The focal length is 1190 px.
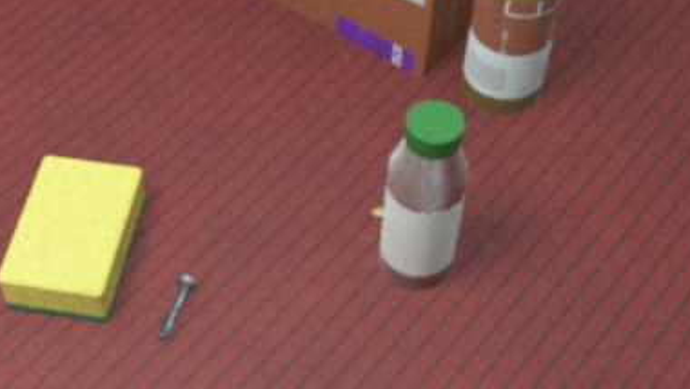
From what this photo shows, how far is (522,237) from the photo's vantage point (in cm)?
72.9

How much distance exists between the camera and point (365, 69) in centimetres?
81.5

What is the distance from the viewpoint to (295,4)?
2.767ft

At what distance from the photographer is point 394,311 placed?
0.692 metres

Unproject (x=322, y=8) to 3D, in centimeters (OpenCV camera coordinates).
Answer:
(-1.6, -12.8, 82.7)

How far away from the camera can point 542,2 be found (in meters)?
0.719

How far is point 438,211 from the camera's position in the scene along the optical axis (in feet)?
2.113

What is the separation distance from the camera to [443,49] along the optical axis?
0.814m

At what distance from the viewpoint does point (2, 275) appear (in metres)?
0.660

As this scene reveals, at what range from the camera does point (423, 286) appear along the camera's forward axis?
698mm
